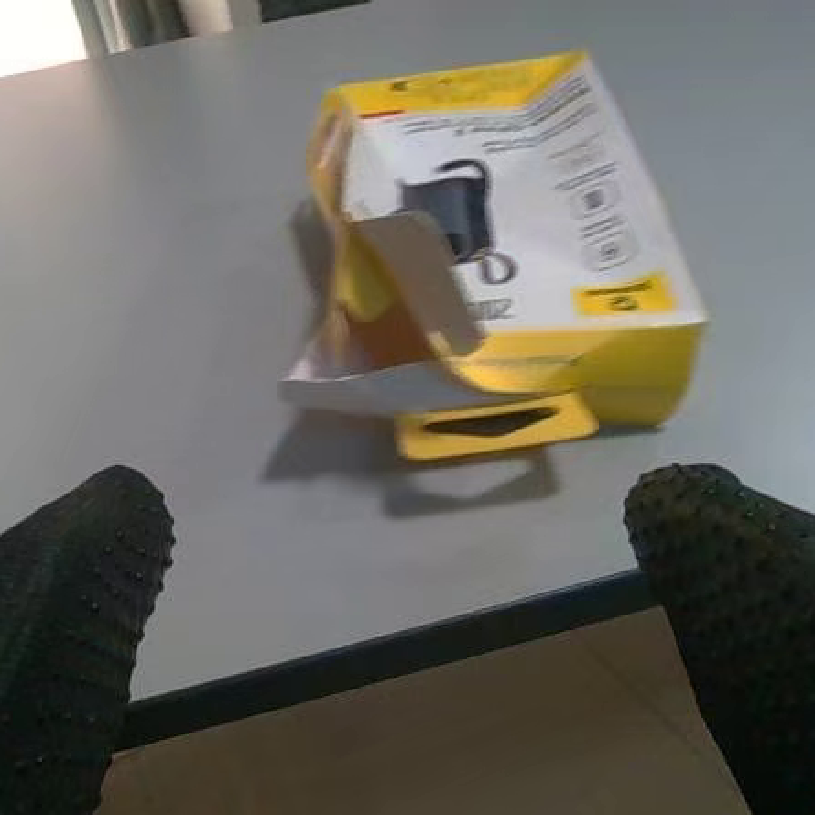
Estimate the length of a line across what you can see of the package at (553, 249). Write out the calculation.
Physical size ≈ 9.7 cm
Opposite edges: (330, 281), (675, 232)
Apparent size = √((675 - 330)² + (281 - 232)²) = 348 px
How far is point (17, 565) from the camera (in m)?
0.073
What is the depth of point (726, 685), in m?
0.077
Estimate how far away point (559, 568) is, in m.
0.181
